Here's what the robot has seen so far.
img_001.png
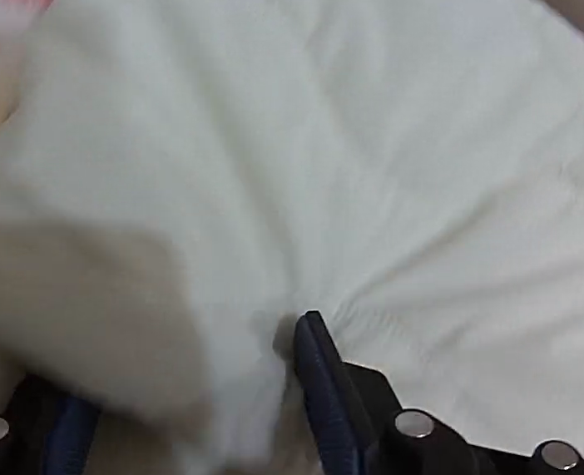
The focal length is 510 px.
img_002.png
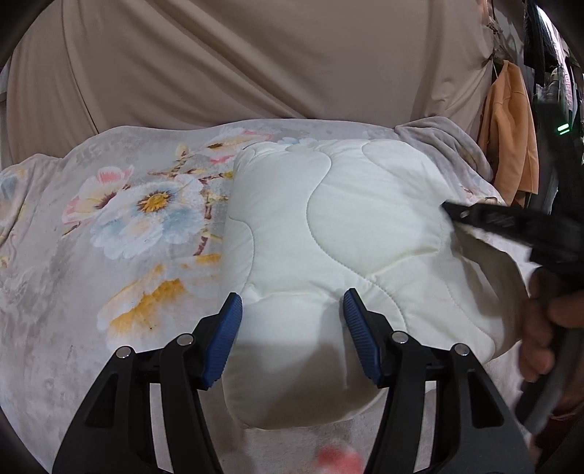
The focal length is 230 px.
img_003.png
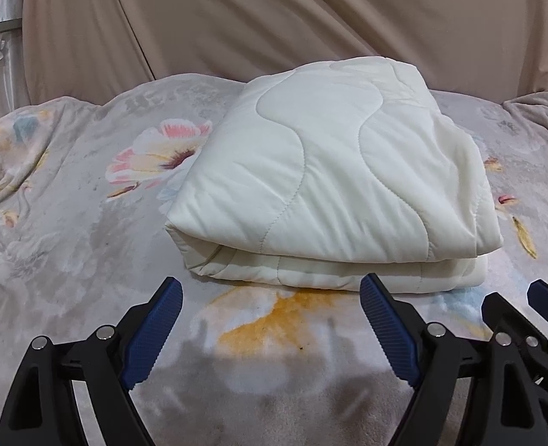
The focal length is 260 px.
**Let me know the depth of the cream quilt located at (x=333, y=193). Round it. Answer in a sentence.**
Along the camera's viewing axis, the cream quilt located at (x=333, y=193) is 17 cm out.

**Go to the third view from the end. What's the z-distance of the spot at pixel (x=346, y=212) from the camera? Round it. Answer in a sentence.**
The depth of the spot at pixel (x=346, y=212) is 15 cm.

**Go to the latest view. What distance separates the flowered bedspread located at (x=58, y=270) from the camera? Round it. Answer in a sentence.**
From the lens, the flowered bedspread located at (x=58, y=270) is about 22 cm away.

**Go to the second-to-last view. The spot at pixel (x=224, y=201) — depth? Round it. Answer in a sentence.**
The distance from the camera to the spot at pixel (x=224, y=201) is 35 cm.

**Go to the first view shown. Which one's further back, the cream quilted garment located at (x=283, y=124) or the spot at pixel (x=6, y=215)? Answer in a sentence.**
Between the spot at pixel (x=6, y=215) and the cream quilted garment located at (x=283, y=124), the one that lies farther from the camera is the cream quilted garment located at (x=283, y=124).

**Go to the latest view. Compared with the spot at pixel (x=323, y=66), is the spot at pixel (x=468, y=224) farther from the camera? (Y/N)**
N.

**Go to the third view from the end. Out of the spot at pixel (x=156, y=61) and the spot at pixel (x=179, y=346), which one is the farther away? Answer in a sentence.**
Of the two, the spot at pixel (x=156, y=61) and the spot at pixel (x=179, y=346), the farther is the spot at pixel (x=156, y=61).

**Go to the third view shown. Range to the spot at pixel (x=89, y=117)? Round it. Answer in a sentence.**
The camera's distance to the spot at pixel (x=89, y=117) comes out to 51 cm.

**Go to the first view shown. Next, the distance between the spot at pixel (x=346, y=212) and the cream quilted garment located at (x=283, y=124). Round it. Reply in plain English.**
Straight-line distance, the spot at pixel (x=346, y=212) to the cream quilted garment located at (x=283, y=124): 3 cm.

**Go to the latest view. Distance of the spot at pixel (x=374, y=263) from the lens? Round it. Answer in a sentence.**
As far as I can tell, the spot at pixel (x=374, y=263) is 19 cm from the camera.

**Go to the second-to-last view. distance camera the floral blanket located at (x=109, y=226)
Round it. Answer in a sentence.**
As far as I can tell, the floral blanket located at (x=109, y=226) is 29 cm from the camera.

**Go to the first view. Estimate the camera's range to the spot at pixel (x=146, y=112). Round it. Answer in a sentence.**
Seen from the camera, the spot at pixel (x=146, y=112) lies at a depth of 12 cm.

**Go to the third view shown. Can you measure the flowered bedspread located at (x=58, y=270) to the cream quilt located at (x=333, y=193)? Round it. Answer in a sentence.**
From the flowered bedspread located at (x=58, y=270) to the cream quilt located at (x=333, y=193) it is 30 cm.

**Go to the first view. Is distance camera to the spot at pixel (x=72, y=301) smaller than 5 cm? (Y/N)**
N.

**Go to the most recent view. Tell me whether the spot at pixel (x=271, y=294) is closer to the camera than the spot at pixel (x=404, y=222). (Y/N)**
N.

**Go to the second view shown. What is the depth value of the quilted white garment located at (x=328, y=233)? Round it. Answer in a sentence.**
As far as I can tell, the quilted white garment located at (x=328, y=233) is 15 cm from the camera.

